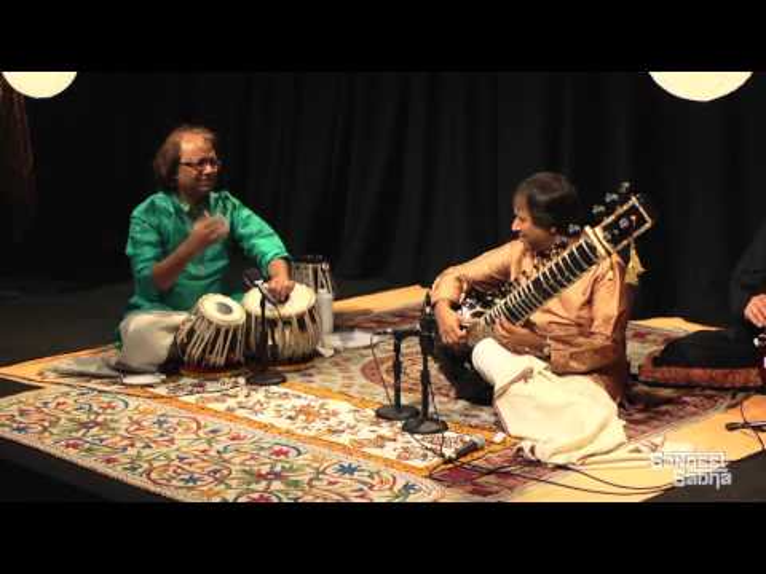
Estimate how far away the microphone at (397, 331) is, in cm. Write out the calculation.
Edges: (375, 334), (420, 330)
Physical size parallel to the image plane ≈ 16.1 cm
Size in the image = sqrt((420 - 375)^2 + (334 - 330)^2) = 45 px
Focal length ≈ 1390 px
Depth = focal length * physical size / size in the image = 1390 * 16.1 / 45 = 497.3 cm
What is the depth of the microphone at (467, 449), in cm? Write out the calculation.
Edges: (445, 460), (485, 442)
Physical size parallel to the image plane ≈ 15.2 cm
Size in the image = sqrt((485 - 445)^2 + (460 - 442)^2) = 44 px
Depth = focal length * physical size / size in the image = 1390 * 15.2 / 44 = 480.2 cm
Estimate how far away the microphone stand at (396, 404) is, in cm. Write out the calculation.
Edges: (404, 331), (384, 420)
Physical size parallel to the image plane ≈ 34.2 cm
Size in the image = sqrt((404 - 384)^2 + (420 - 331)^2) = 91 px
Depth = focal length * physical size / size in the image = 1390 * 34.2 / 91 = 522.4 cm
